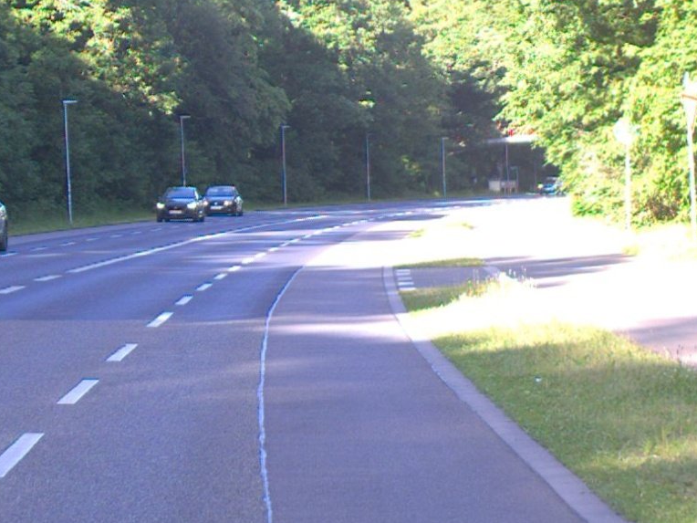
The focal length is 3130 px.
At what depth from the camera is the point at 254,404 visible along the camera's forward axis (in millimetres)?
22903

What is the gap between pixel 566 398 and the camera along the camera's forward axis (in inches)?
916

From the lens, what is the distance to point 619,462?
59.3 ft

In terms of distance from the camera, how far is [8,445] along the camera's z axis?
19.3m

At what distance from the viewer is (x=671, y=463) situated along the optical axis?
17979mm

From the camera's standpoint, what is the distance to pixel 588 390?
24156 millimetres

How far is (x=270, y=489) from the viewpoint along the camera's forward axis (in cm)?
1653
